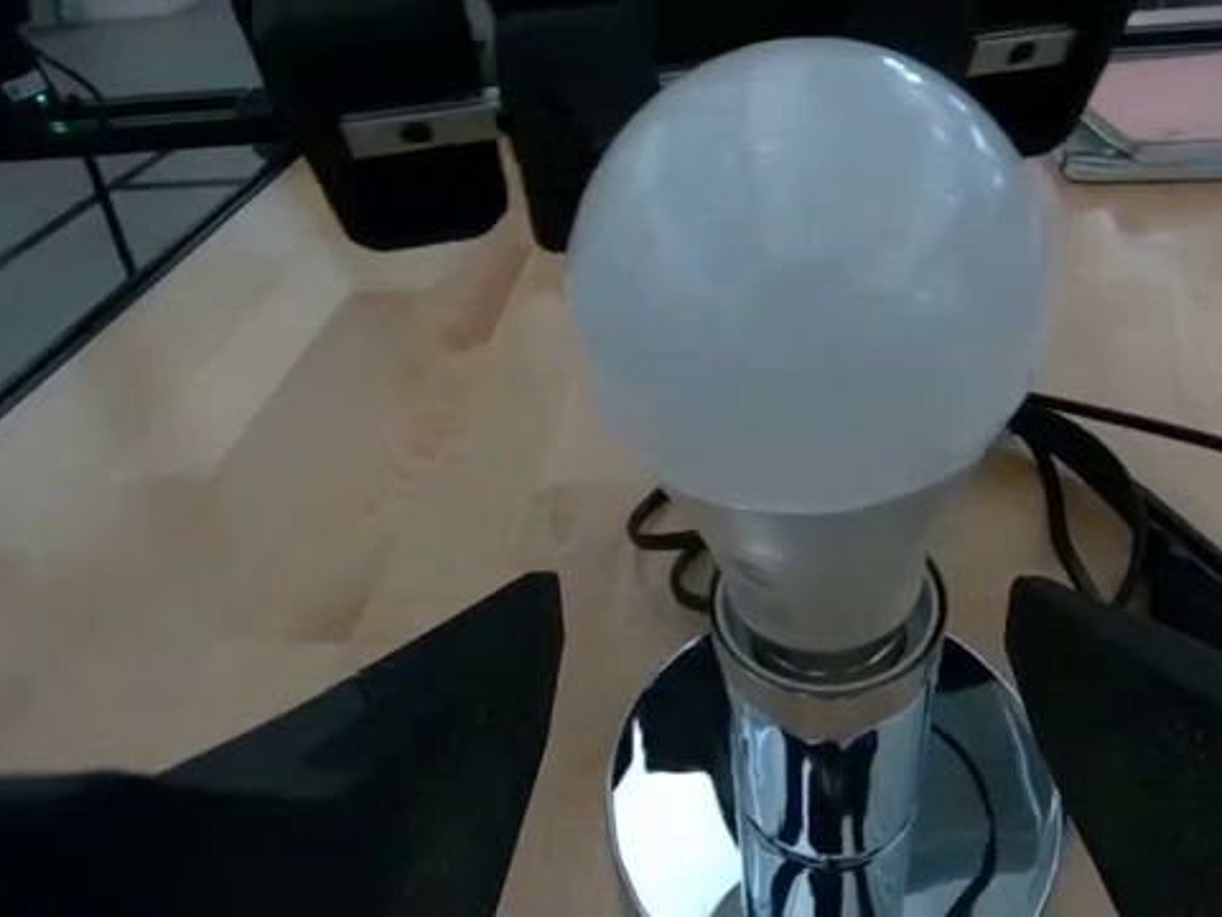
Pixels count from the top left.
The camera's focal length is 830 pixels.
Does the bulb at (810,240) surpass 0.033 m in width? Yes.
